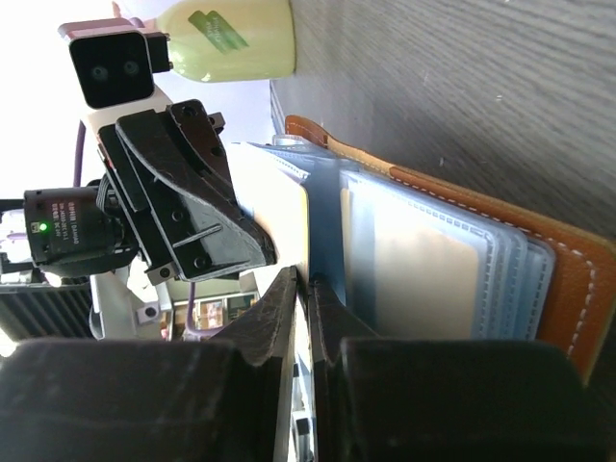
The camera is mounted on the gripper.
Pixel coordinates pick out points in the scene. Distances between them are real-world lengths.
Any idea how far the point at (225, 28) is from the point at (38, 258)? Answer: About 10.7 inches
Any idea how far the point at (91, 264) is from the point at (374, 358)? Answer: About 11.4 inches
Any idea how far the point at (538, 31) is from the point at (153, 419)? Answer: About 4.2 inches
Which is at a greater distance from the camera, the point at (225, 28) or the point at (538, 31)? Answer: The point at (225, 28)
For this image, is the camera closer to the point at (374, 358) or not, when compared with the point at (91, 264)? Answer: Yes
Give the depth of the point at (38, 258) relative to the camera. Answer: About 9.8 inches
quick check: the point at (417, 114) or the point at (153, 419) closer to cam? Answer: The point at (153, 419)
